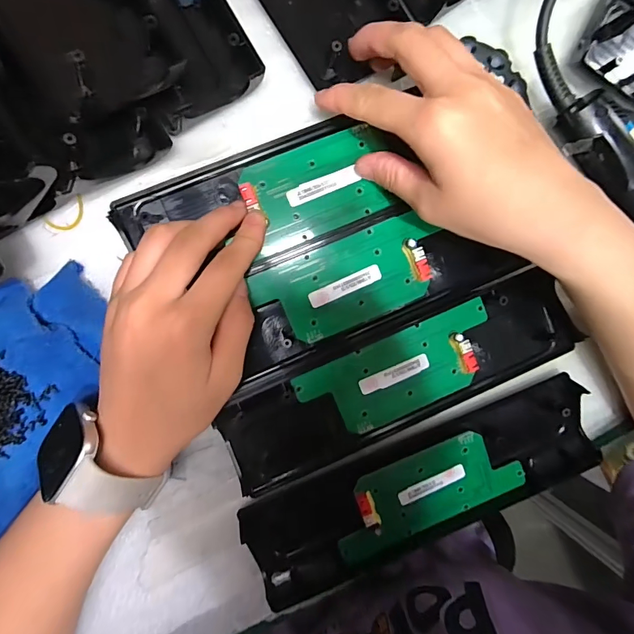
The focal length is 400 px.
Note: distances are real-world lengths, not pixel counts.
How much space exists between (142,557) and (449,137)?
304 millimetres

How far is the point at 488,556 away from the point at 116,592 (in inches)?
12.81

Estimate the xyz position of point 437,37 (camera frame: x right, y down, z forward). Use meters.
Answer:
(0.064, -0.148, 0.213)

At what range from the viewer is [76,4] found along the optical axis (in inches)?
8.35

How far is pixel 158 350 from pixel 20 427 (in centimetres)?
12.6

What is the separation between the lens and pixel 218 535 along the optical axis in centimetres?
26.8

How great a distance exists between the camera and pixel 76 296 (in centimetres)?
24.2

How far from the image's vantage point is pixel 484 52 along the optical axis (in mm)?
261

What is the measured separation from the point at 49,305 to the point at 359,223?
0.192 metres

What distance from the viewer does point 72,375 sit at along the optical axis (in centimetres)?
24.4

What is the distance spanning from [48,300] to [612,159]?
35.4cm

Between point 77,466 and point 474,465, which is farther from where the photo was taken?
point 474,465

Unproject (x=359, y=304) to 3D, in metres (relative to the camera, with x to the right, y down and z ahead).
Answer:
(0.028, -0.008, 0.262)

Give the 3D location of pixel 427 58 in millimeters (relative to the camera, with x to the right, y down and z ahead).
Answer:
(56, -131, 204)

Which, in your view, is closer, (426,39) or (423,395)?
(426,39)

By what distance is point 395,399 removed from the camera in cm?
26.9

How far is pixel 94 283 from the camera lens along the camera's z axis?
0.251m

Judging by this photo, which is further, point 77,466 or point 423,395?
point 423,395

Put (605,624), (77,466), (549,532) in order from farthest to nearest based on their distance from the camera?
(549,532), (605,624), (77,466)

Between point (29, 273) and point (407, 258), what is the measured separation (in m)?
0.235

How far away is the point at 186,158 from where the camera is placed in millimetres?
250

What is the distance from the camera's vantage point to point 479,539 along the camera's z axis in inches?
16.24

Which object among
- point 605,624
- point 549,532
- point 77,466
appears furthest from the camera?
point 549,532
